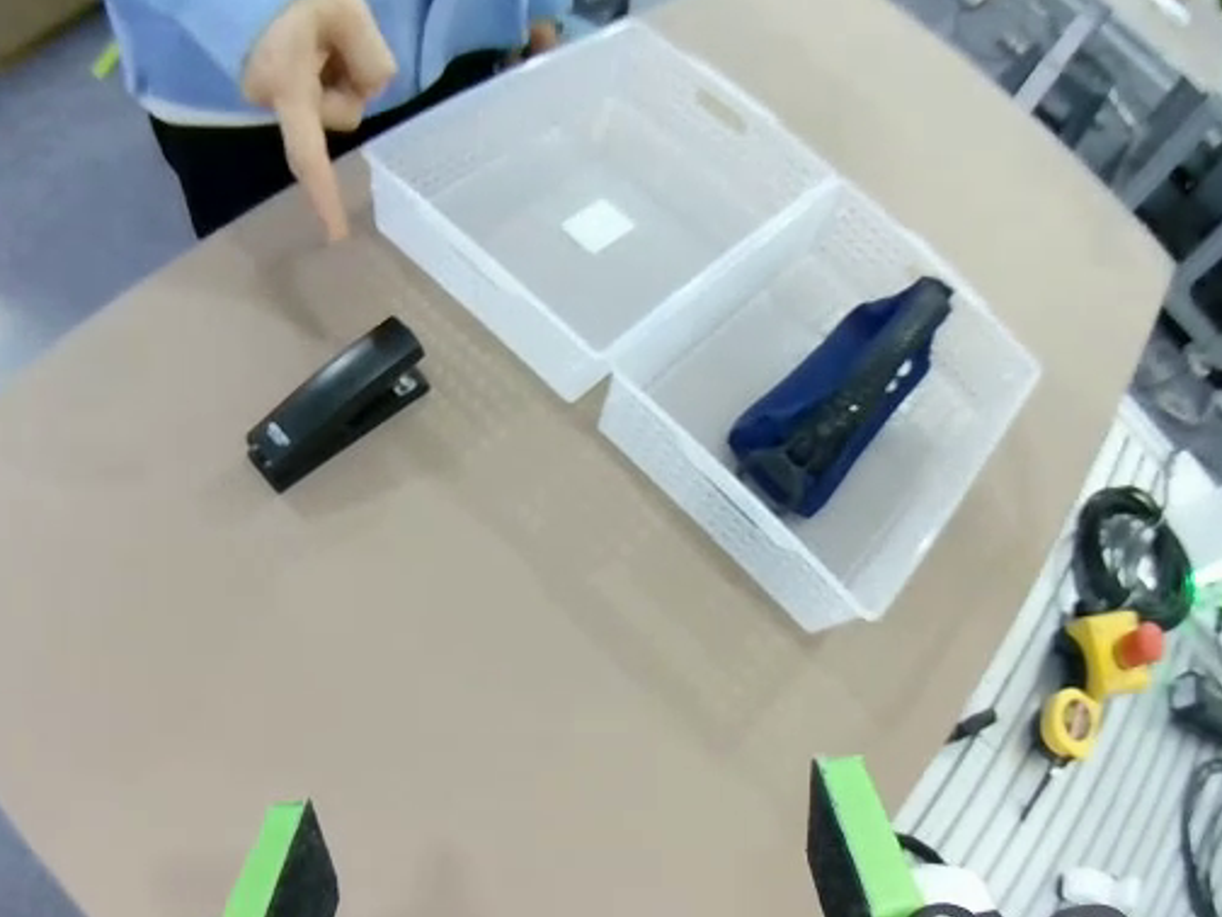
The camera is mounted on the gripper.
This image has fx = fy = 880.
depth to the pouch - 49.3cm
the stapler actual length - 11.8cm
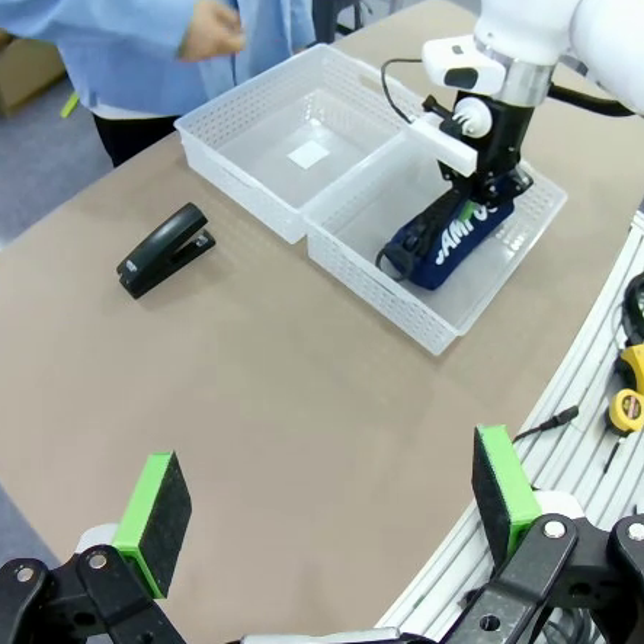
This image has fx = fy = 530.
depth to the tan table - 52.0cm
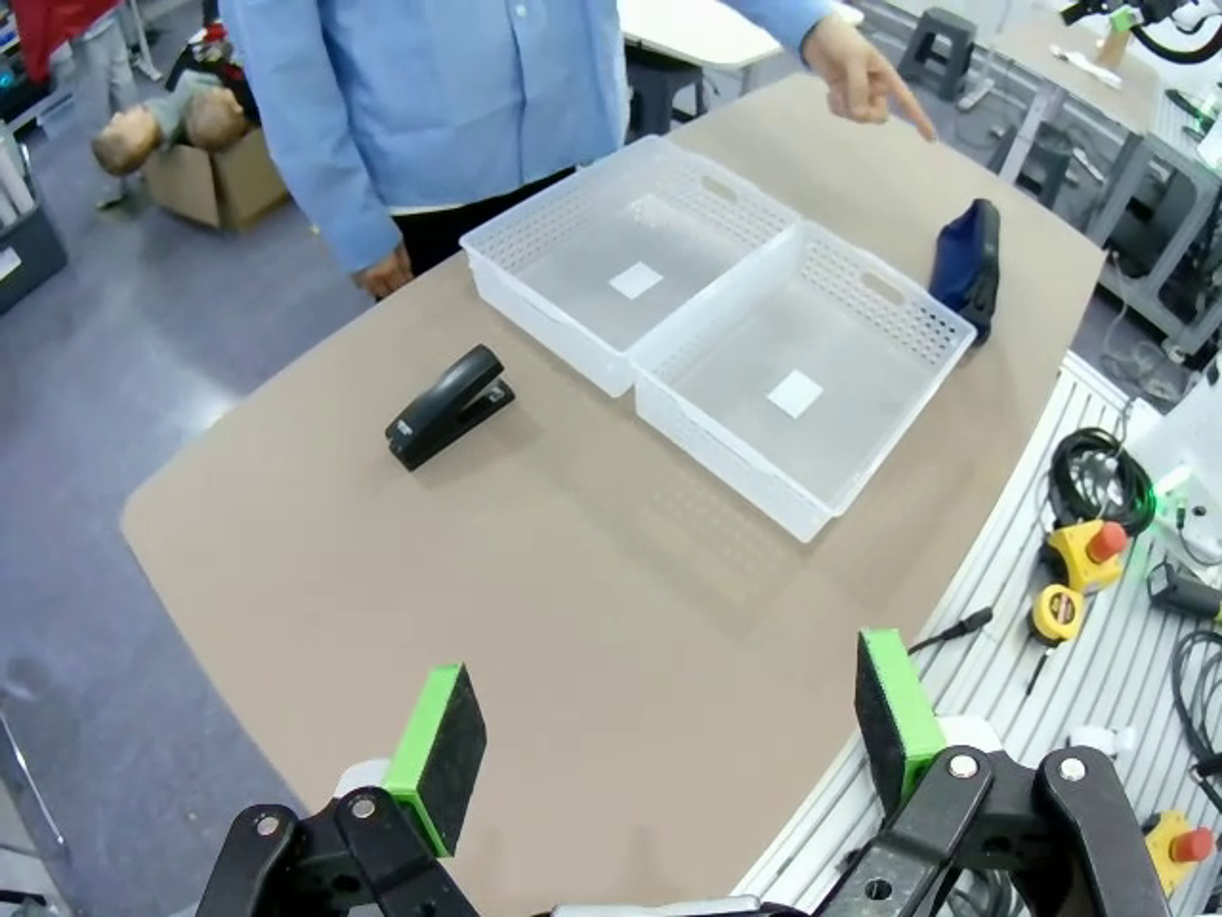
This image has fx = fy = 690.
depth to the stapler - 56.2cm
